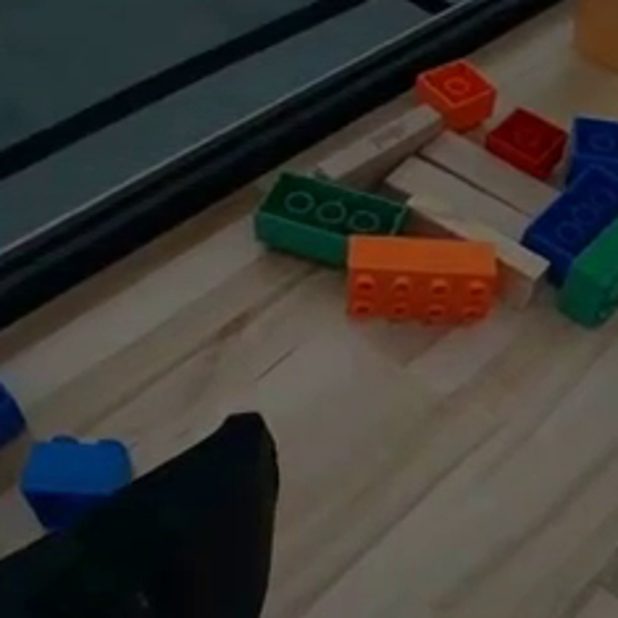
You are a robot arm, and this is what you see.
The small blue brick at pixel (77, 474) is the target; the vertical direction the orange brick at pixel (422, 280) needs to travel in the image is down.
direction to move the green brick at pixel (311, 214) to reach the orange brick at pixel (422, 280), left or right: right
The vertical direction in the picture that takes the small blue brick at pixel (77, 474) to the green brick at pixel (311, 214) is up.
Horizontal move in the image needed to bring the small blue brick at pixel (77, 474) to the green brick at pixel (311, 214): right.
